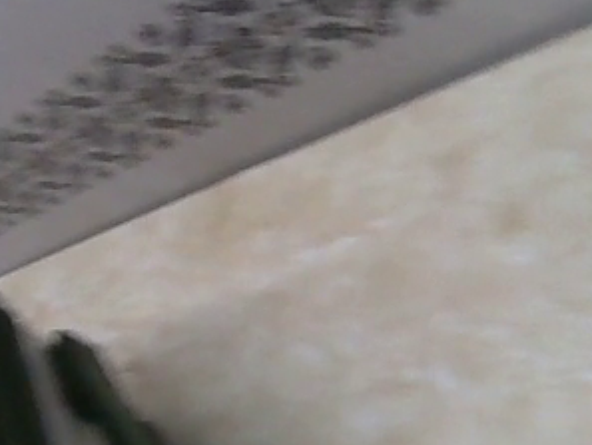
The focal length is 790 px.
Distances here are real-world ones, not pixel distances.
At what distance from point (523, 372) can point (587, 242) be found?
4.9cm

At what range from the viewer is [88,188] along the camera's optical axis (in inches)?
19.78

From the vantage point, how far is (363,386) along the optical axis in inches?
12.14

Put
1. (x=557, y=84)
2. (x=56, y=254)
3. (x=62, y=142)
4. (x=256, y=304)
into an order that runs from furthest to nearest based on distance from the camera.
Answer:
(x=56, y=254)
(x=62, y=142)
(x=256, y=304)
(x=557, y=84)

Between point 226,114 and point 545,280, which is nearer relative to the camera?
point 545,280

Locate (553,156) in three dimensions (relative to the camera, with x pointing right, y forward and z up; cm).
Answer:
(9.5, 30.2, 2.4)

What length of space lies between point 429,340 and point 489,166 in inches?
2.97

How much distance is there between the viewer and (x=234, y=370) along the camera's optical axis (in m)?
0.37

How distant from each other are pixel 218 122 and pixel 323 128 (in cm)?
5.8

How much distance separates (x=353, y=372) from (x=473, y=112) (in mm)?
122

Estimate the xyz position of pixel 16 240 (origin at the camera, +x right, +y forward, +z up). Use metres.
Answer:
(-0.211, 0.579, -0.014)

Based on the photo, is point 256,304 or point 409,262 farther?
point 256,304

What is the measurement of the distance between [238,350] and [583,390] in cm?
17.1

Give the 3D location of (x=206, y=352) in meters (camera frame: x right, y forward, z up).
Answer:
(-0.045, 0.389, -0.065)

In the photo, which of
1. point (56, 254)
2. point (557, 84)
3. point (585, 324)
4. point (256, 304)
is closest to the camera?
point (585, 324)

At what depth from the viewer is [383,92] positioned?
1.256ft

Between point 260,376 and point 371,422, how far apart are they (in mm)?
71

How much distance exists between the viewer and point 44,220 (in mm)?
546

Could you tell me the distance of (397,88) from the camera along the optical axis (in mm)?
379

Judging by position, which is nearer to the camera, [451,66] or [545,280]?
[545,280]

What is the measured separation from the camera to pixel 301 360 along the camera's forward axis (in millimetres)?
339

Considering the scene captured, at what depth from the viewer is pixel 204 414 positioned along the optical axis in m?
0.37

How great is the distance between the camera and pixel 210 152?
1.467 ft
